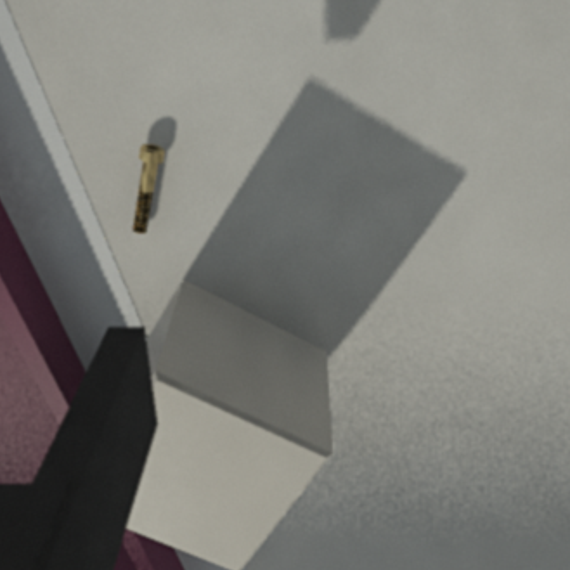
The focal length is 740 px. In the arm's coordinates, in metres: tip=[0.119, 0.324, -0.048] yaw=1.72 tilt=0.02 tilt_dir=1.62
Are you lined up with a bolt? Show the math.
Bolt: pixel (146, 184)
Where the gripper would land: (365, 250)
Gap right in the picture ~ -0.042 m
Gap up in the picture ~ 0.016 m
Picture right, in the arm's axes = (cos(yaw), sin(yaw)) = (cos(1.72), sin(1.72)) = (-0.149, 0.989)
Picture up, in the arm's axes = (-sin(yaw), cos(yaw)) = (-0.989, -0.149)
Move = gap right * picture right + gap up * picture up = -0.042 * (-0.149, 0.989) + 0.016 * (-0.989, -0.149) = (-0.010, -0.044) m
New position = tip + move = (0.119, 0.324) + (-0.010, -0.044) = (0.109, 0.280) m
Length of the move = sqrt((-0.010)**2 + (-0.044)**2) = 0.045 m
Lined up (within 0.02 m)? 0.045 >= 0.02, so no
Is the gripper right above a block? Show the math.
Block: pixel (229, 428)
Where the gripper would land: (365, 250)
Gap right in the picture ~ -0.027 m
Gap up in the picture ~ -0.017 m
Picture right, in the arm's axes = (cos(yaw), sin(yaw)) = (cos(1.72), sin(1.72)) = (-0.149, 0.989)
Picture up, in the arm's axes = (-sin(yaw), cos(yaw)) = (-0.989, -0.149)
Move = gap right * picture right + gap up * picture up = -0.027 * (-0.149, 0.989) + (-0.017) * (-0.989, -0.149) = (0.021, -0.024) m
New position = tip + move = (0.119, 0.324) + (0.021, -0.024) = (0.140, 0.300) m
Length of the move = sqrt(0.021**2 + (-0.024)**2) = 0.032 m
Lined up (within 0.02 m)? 0.032 >= 0.02, so no
